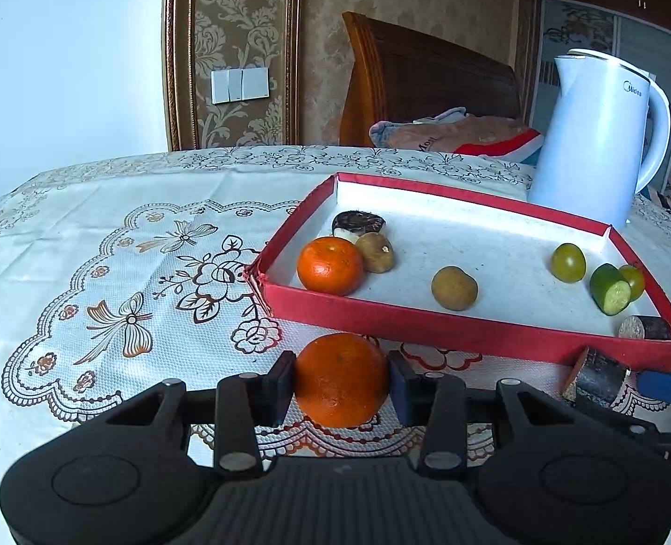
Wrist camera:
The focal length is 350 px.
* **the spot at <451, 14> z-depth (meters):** 1.372
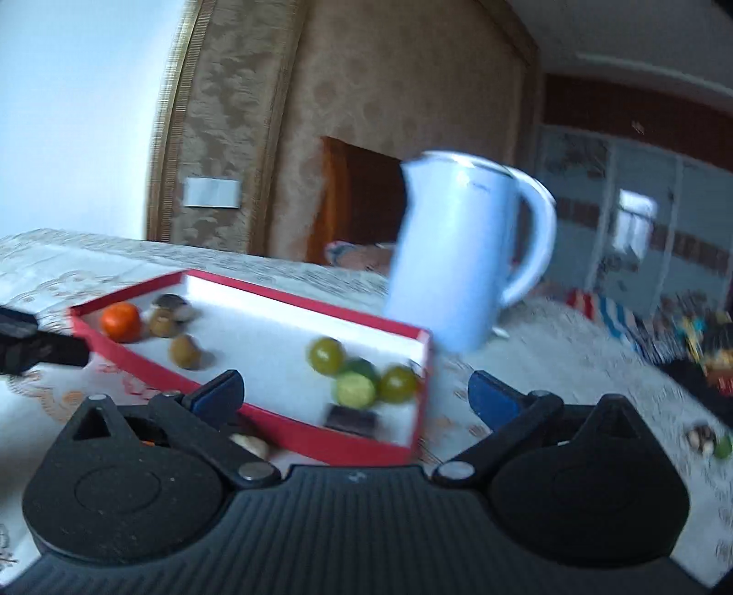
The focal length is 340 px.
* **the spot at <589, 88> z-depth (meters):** 2.475
